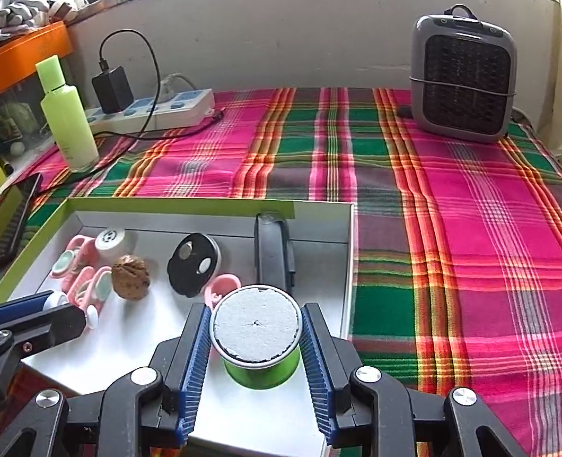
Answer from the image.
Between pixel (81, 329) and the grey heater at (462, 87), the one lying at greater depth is the grey heater at (462, 87).
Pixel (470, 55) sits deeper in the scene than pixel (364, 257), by 0.038 meters.
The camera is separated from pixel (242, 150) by 0.335 meters.
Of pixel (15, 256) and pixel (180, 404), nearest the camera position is pixel (180, 404).
